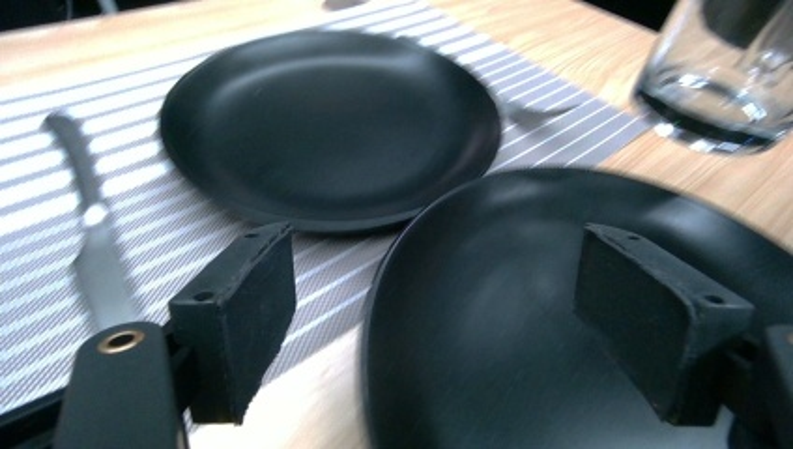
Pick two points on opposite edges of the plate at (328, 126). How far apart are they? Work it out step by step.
True size ≈ 20.0 cm
Edges: (161, 131), (500, 131)
Size in pixels = 500 − 161 = 339 px
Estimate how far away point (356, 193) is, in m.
0.233
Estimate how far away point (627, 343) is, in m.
0.075
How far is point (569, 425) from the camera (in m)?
0.152
